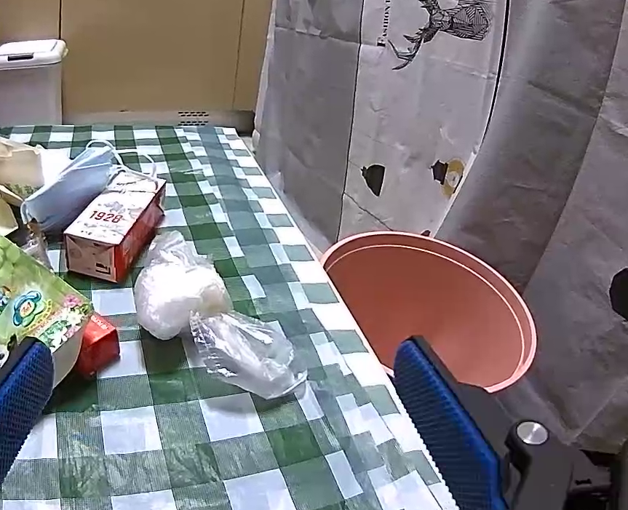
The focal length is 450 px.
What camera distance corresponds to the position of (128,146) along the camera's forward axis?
1.783 feet

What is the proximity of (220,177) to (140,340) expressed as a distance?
0.875ft

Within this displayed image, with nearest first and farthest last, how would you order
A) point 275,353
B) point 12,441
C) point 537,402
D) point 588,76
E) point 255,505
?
point 12,441 < point 255,505 < point 275,353 < point 588,76 < point 537,402

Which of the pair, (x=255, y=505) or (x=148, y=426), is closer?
(x=255, y=505)

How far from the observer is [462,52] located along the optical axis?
57.3 centimetres

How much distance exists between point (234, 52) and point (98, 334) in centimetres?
123.8

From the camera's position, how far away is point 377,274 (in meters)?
0.563

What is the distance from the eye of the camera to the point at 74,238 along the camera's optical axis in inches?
12.17

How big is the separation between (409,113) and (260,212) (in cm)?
36.6

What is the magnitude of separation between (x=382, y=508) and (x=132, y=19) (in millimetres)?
1310

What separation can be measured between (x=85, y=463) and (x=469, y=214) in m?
0.491

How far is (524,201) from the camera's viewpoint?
0.497 m

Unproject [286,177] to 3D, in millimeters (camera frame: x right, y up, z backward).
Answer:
(-71, 202, -1163)

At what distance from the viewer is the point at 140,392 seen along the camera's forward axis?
25.6 centimetres

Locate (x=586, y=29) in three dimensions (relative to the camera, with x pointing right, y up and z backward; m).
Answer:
(0.319, 0.233, -0.386)

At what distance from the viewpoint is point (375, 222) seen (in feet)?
2.726

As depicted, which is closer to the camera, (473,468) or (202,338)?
(473,468)

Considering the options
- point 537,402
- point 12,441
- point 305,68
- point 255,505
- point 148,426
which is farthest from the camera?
point 305,68

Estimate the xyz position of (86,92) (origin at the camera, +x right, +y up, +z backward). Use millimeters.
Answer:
(-669, 488, -1151)

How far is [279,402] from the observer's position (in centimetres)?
27.6

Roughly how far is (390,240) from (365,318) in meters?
0.111

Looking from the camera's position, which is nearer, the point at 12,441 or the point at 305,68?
the point at 12,441

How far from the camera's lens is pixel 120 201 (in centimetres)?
36.1
